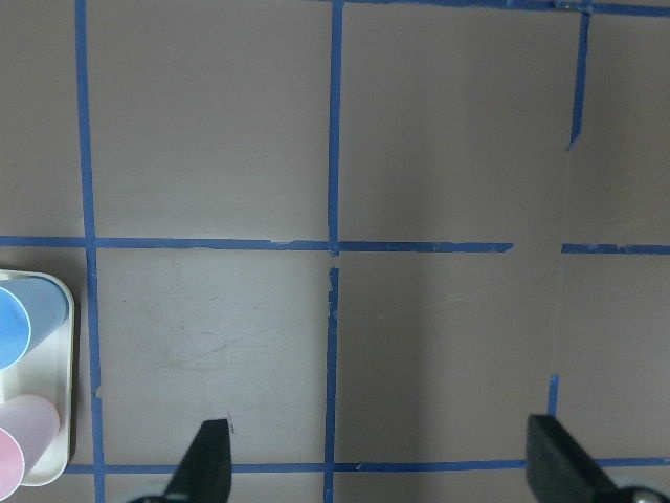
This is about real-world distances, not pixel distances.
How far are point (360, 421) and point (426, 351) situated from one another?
10.3 cm

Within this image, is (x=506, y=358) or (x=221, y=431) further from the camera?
(x=506, y=358)

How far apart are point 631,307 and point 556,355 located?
95 millimetres

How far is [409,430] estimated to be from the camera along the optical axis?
52.1 centimetres

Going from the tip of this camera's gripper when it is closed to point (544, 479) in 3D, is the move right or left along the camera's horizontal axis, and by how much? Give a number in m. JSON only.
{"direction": "right", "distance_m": 0.044}

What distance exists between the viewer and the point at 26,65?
45.5cm

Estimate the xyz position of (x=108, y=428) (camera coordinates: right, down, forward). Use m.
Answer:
(-0.238, 0.181, 0.503)

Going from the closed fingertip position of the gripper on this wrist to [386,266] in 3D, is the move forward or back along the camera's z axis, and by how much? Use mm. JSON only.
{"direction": "forward", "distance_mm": 337}

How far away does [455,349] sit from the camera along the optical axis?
51.3 centimetres

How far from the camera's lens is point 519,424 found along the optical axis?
527 mm

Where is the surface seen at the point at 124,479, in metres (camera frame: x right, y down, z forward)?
(-0.225, 0.238, 0.510)

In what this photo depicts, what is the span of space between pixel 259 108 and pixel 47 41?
20.5 centimetres

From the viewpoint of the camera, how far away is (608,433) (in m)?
0.534

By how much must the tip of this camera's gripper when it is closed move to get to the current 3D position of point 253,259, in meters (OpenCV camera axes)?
(-0.097, -0.052, 0.329)

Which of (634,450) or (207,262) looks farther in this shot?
(634,450)

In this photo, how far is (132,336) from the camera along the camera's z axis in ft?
1.616

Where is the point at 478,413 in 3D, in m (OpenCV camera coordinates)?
(0.152, 0.172, 0.523)

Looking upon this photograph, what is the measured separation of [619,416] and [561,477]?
497mm

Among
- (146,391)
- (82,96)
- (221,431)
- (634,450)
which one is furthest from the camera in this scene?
(634,450)

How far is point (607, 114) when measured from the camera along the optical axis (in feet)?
1.612

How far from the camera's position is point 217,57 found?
1.521 feet

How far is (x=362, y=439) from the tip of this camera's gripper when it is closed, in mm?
386

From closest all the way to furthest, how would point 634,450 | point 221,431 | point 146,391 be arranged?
point 221,431 → point 146,391 → point 634,450

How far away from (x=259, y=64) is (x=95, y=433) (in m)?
0.409

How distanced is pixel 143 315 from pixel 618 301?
1.625ft

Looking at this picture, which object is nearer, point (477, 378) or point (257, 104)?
point (257, 104)

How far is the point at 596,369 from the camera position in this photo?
0.524 metres
